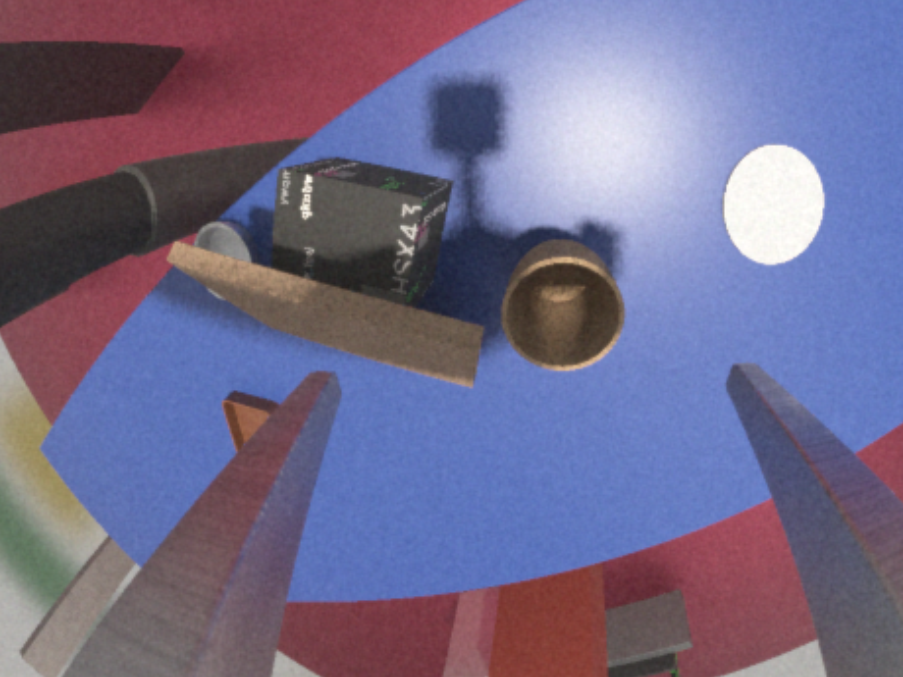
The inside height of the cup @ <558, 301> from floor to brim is 73 millimeters.
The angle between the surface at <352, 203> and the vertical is 90°.
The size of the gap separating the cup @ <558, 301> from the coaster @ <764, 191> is 96 millimeters.
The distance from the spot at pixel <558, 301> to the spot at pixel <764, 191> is 169 millimeters.
